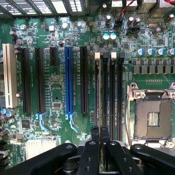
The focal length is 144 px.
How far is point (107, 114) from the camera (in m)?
0.201
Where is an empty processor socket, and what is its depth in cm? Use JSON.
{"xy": [153, 116], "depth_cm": 19.9}
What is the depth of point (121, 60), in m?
0.180
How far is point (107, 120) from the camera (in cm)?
20.1
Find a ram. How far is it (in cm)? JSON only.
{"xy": [99, 95], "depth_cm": 19.7}
